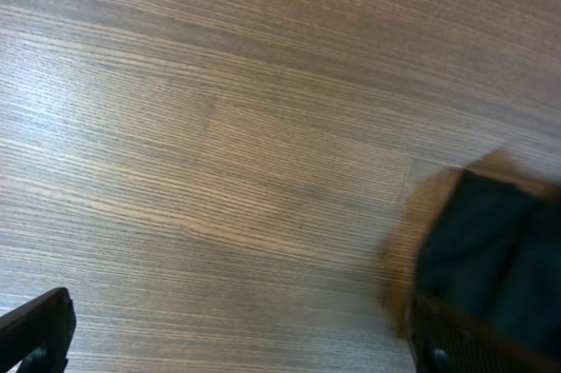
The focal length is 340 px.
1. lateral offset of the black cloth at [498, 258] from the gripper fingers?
0.219 metres to the right
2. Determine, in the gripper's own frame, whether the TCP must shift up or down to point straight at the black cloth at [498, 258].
down
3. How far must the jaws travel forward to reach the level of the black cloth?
0.162 metres
